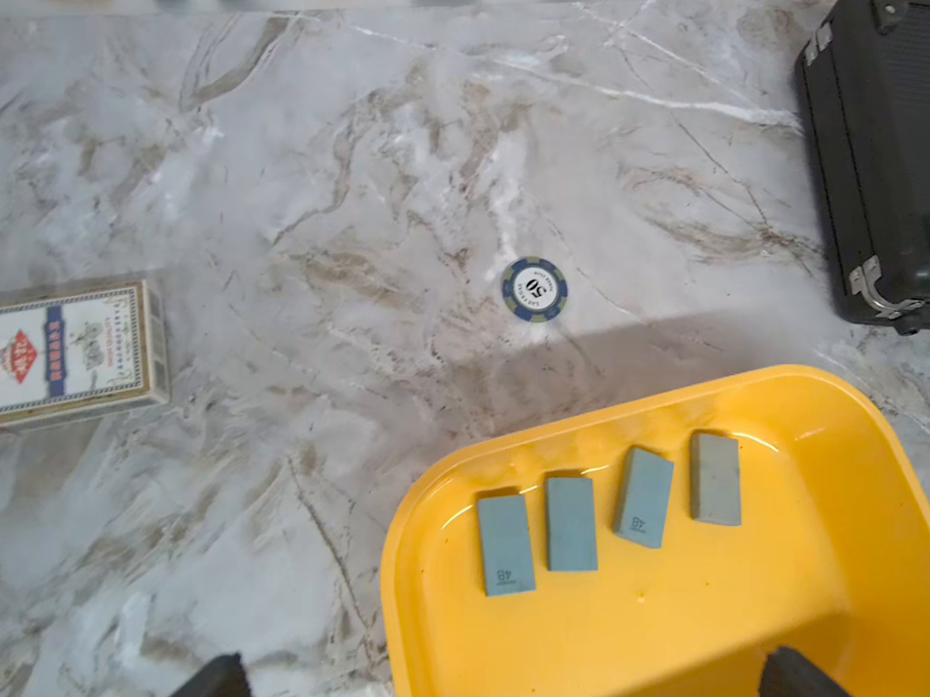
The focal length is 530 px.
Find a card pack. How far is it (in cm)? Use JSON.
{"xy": [55, 355], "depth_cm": 26.0}
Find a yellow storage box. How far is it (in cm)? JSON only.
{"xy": [618, 670], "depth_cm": 26.4}
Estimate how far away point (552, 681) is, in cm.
25.8
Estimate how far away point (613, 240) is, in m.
0.339
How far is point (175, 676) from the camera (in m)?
0.244
